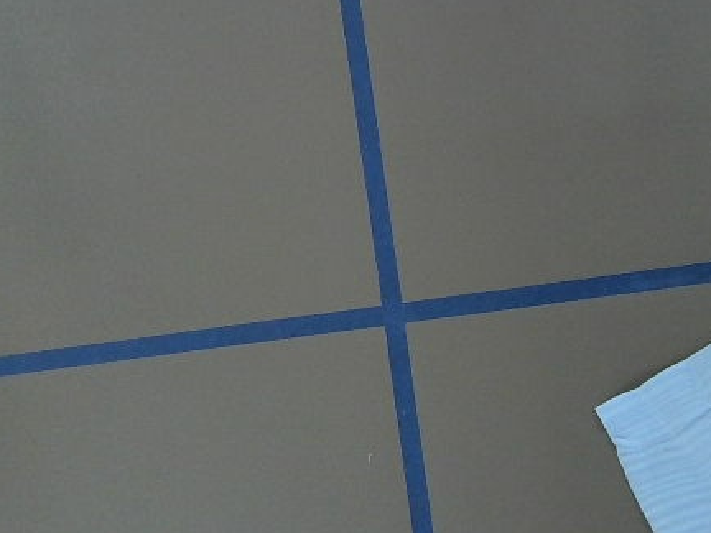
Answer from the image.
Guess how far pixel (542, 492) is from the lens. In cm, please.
37.0 cm
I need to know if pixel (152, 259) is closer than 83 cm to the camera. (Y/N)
Y
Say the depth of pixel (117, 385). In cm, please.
38.7 cm
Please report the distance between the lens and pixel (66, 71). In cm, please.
38.9 cm
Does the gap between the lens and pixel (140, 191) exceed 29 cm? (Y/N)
Y
